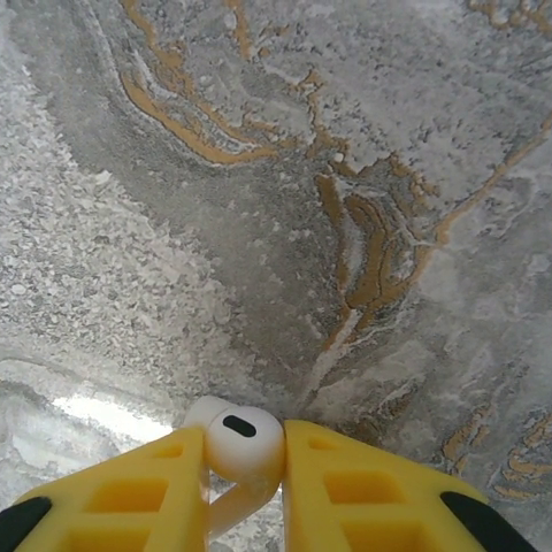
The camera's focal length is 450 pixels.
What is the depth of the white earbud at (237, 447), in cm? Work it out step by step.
Physical span ≈ 2.3 cm
Edge pixels: (225, 400), (254, 512)
Span in pixels = √((254 − 225)² + (512 − 400)²) = 116 px
Depth = focal length × physical span / span in pixels = 450 × 2.3 / 116 = 8.9 cm
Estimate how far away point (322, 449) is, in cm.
8.0
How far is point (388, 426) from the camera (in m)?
0.09
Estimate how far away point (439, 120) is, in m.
0.08
